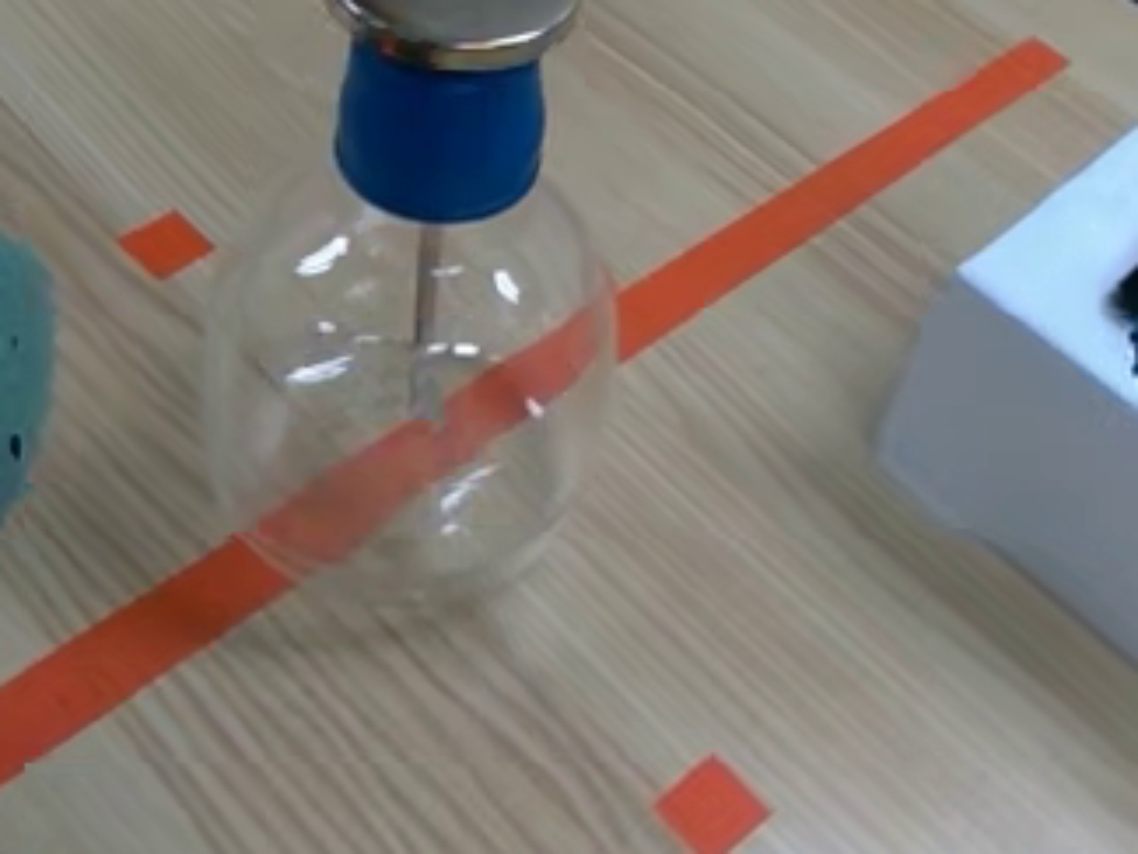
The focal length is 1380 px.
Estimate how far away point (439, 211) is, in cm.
26.3
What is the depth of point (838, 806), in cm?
31.6
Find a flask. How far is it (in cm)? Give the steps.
Position in the image: (411, 295)
Edge pixels: (225, 257), (597, 257)
Apparent size = 597 - 225 = 372 px
Physical size ≈ 8.0 cm
Depth = focal length * physical size / apparent size = 1380 * 8.0 / 372 = 29.7 cm
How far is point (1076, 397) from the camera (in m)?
0.327
